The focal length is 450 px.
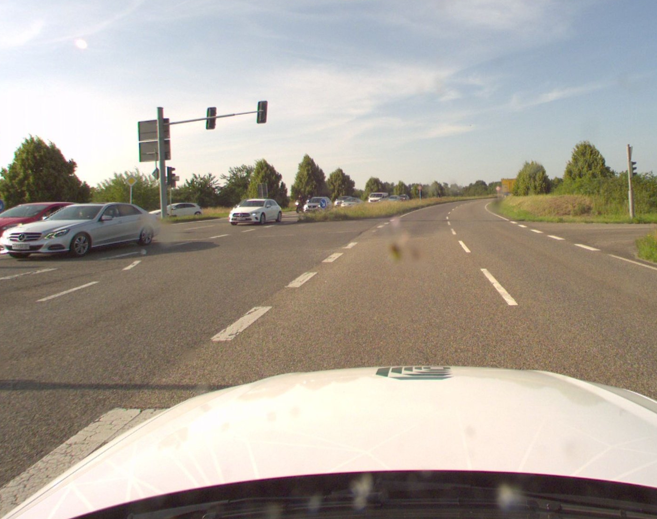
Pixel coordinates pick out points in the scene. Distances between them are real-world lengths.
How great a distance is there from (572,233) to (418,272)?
10.9 metres

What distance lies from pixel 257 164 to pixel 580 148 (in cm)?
4633

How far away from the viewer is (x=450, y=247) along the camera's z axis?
13044 mm

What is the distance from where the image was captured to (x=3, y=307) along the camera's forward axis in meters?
7.52

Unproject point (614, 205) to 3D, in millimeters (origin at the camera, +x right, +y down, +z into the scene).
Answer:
(17887, -3186, 25632)

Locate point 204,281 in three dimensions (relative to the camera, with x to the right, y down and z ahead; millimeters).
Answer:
(-2147, 343, 8928)

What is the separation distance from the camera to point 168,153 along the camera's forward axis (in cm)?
3099

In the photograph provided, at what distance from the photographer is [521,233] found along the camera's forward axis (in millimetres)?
17364

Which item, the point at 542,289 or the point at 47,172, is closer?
the point at 542,289

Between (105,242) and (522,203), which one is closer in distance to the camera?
(105,242)

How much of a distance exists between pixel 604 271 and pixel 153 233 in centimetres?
1435

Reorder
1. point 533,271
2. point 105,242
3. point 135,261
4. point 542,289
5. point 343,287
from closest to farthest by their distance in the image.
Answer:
point 542,289
point 343,287
point 533,271
point 135,261
point 105,242

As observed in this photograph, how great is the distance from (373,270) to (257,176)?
6210 cm

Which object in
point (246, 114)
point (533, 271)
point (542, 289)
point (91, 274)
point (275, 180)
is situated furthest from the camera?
point (275, 180)

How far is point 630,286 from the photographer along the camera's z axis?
6868mm

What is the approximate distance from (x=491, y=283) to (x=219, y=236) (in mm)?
13747

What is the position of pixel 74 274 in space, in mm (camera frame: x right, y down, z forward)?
(-5073, 209, 10588)

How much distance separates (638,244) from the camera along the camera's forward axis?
11.4 metres

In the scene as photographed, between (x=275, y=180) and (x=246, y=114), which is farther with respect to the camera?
(x=275, y=180)

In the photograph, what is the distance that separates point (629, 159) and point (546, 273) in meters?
18.3

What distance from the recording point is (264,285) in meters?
8.37

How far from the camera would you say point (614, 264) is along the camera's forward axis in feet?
30.2

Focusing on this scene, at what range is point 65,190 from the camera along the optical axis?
42.5 metres
